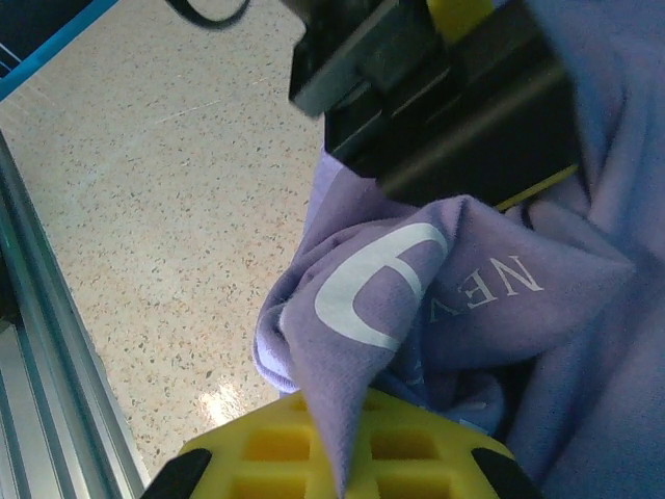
How far does the camera sit from pixel (x=171, y=389)? (Unit: cm) Answer in a sentence.
Answer: I'd say 26.1 centimeters.
How far does the camera sit from the t-shirt @ (x=358, y=334)? (Unit: cm) Answer in a sentence.
Answer: I'd say 6.9 centimeters.
How far does the camera sit from pixel (x=398, y=86)? (Unit: cm) Answer in a sentence.
Answer: I'd say 11.3 centimeters.
